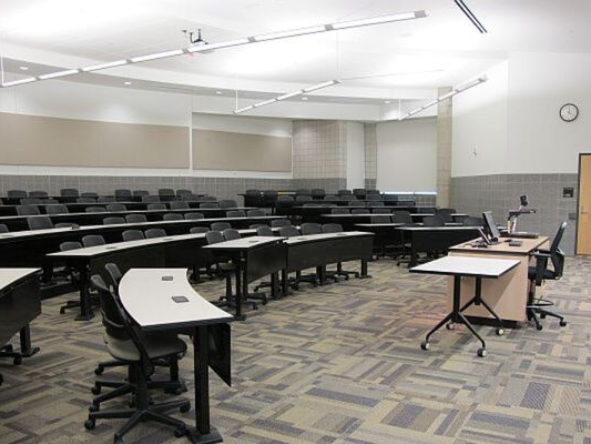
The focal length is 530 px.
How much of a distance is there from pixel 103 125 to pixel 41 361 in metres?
10.5

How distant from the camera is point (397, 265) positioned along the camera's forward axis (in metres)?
9.85

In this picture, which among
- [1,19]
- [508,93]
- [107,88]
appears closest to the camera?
[1,19]

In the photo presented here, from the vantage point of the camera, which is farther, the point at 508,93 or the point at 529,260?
the point at 508,93

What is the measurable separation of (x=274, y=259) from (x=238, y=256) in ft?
2.75

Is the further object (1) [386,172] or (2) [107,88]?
(1) [386,172]

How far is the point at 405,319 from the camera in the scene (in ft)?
19.5

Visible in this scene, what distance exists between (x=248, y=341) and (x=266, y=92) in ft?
34.6

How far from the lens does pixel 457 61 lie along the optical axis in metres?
12.0

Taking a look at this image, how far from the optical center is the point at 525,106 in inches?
436

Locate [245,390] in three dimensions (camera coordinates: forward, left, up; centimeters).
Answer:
(392, 37, -124)

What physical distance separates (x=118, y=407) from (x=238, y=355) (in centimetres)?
128

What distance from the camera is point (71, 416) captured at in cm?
350

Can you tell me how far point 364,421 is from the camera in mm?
3382

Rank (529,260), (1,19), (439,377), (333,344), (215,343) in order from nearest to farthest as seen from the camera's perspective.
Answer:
(215,343)
(439,377)
(333,344)
(529,260)
(1,19)

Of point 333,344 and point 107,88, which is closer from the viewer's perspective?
point 333,344

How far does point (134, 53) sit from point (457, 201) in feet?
28.9

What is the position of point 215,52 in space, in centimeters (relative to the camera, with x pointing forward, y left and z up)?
(1127, 170, 360)

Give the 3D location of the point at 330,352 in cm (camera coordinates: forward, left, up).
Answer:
(478, -32, -118)

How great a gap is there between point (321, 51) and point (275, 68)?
6.39 feet

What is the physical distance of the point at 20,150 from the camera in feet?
41.4

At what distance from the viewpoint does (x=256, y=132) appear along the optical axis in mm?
17366

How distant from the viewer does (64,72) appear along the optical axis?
9.40m
